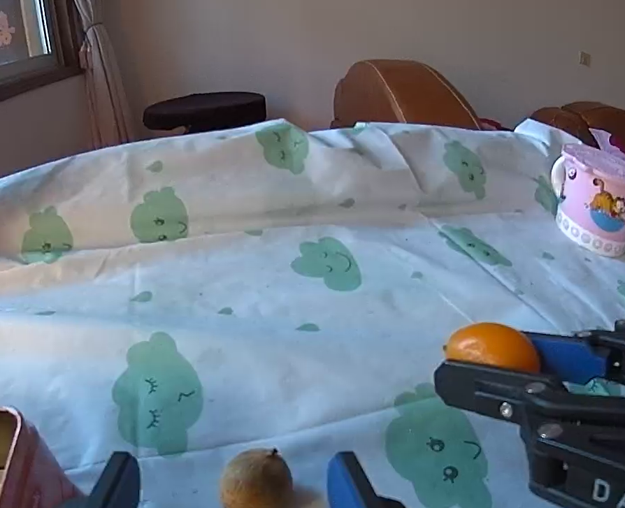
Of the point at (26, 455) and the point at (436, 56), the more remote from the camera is the point at (436, 56).
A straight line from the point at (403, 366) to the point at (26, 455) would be 17 cm long.
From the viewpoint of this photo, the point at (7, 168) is 135 cm away.
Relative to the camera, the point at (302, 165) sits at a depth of 36 cm.
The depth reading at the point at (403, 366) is 21 cm.
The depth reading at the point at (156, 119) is 188 cm.
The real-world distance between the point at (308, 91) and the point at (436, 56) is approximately 78 cm.
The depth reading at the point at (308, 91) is 235 cm.
